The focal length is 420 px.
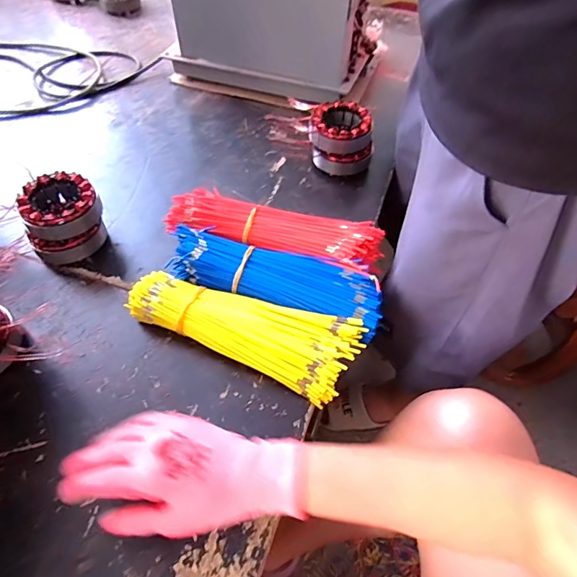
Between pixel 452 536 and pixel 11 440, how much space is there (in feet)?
1.31

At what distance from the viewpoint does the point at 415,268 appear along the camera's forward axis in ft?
1.41

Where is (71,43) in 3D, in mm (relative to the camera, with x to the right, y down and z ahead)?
(-459, -517, 899)

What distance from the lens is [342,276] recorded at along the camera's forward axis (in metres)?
0.47

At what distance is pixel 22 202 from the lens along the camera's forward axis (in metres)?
0.48

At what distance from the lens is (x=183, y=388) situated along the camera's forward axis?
42.9 cm

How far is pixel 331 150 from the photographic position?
58.6cm

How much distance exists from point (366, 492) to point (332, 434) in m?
0.64

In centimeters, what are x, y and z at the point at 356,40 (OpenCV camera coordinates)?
(11.1, -40.6, 69.7)

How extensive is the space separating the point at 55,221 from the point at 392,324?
1.379 feet

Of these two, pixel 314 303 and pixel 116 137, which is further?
pixel 116 137

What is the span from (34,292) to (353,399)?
66.3cm

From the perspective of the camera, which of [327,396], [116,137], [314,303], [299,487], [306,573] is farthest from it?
[306,573]

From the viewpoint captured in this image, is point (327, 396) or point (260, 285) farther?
point (260, 285)

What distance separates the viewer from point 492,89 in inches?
11.59

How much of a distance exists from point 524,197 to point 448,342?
19.9cm

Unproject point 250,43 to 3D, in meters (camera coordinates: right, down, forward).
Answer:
(-0.063, -0.401, 0.698)

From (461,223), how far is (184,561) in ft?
1.21

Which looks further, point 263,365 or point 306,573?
point 306,573

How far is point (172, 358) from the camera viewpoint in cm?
45.1

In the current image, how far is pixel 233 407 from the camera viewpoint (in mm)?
413

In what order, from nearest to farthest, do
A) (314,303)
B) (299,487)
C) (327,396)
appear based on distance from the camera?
(299,487) → (327,396) → (314,303)

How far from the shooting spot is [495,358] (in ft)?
1.62
